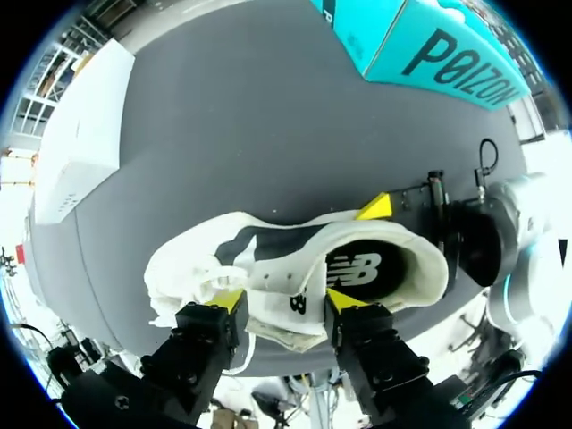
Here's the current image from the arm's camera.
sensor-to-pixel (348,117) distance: 19.4 centimeters
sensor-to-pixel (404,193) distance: 15.3 centimeters
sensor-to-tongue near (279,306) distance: 10.4 centimeters
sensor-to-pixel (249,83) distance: 19.3 centimeters
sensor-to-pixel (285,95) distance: 19.4 centimeters
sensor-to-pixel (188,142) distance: 20.0 centimeters
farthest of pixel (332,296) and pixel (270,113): pixel (270,113)
